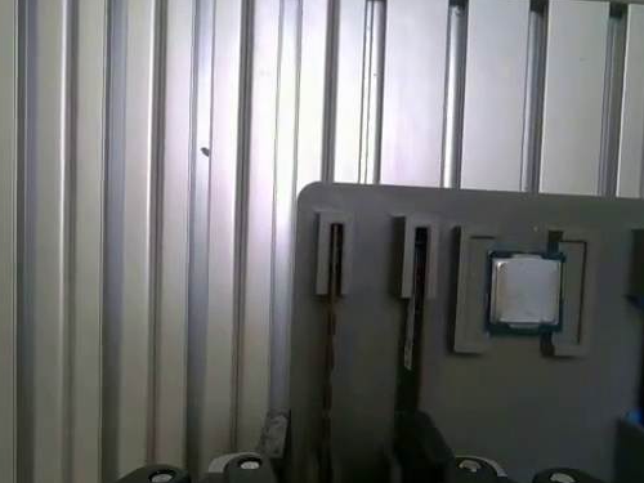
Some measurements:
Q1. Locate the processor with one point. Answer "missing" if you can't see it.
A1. (x=527, y=289)

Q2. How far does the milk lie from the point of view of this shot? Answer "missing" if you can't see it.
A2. missing

